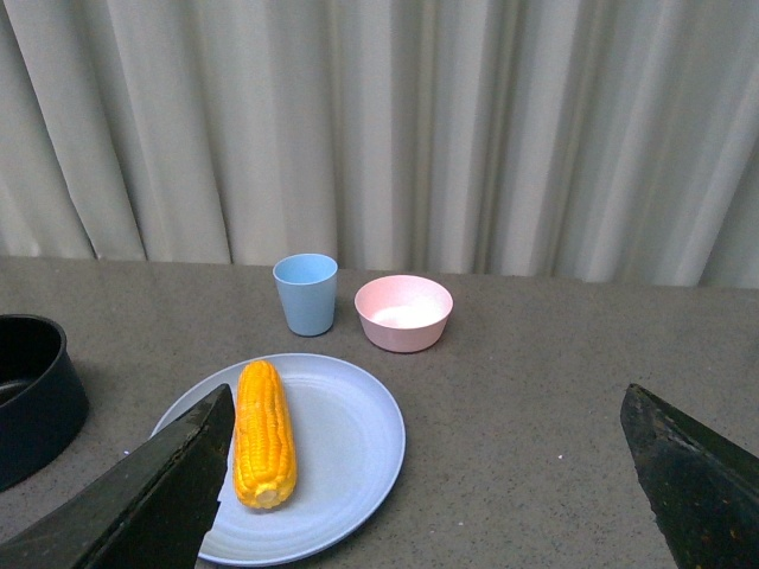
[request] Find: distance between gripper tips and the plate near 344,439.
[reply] Around 36.1 cm to the plate near 344,439.
